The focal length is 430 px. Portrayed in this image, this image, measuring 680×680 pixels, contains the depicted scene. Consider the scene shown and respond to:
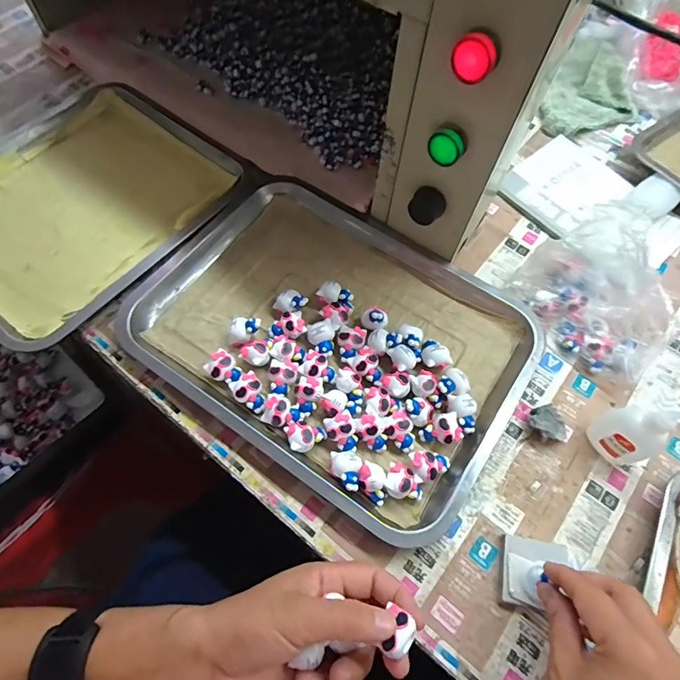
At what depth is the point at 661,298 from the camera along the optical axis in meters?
0.408

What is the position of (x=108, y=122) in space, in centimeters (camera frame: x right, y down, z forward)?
(-28.4, -26.7, 53.8)

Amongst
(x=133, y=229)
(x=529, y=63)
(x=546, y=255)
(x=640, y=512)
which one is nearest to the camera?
(x=529, y=63)

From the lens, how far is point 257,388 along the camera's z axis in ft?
1.221

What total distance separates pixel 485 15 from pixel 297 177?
0.861ft

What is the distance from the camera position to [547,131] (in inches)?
22.23

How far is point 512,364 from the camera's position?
405mm

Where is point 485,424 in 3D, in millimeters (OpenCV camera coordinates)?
(127, 75, 376)

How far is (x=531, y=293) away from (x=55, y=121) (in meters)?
0.602

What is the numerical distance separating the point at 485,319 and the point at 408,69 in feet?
0.756

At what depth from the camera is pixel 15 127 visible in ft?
1.765

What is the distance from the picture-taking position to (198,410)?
1.248 ft

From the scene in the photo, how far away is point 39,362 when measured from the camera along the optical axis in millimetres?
633

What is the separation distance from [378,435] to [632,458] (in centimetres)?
21.6

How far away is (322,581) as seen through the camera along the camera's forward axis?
0.908 feet

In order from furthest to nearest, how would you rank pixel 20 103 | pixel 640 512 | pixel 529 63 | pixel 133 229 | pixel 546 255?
1. pixel 20 103
2. pixel 133 229
3. pixel 546 255
4. pixel 640 512
5. pixel 529 63

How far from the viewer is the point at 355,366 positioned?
39.0 centimetres

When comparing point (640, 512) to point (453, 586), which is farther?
point (640, 512)

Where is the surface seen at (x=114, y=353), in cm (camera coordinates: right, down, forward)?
(-21.2, 1.3, 40.3)

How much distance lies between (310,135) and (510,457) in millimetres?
414

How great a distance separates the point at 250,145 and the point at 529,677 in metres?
0.572

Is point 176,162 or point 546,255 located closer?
point 546,255
